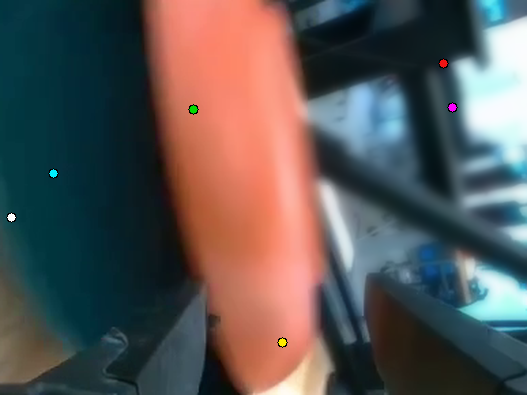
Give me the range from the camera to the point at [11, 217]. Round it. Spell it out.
Twelve centimetres.
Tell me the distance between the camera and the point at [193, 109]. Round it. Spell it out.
Twelve centimetres.
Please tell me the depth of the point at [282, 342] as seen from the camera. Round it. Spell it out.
Fifteen centimetres.
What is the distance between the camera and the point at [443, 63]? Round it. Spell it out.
Seventy-six centimetres.
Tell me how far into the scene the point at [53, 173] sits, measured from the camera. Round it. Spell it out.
Thirteen centimetres.
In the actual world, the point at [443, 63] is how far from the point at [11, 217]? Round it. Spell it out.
Seventy-eight centimetres.
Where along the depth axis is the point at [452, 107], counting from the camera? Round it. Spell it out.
Eighty-two centimetres.
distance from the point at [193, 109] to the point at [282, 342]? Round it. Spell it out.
Eight centimetres.
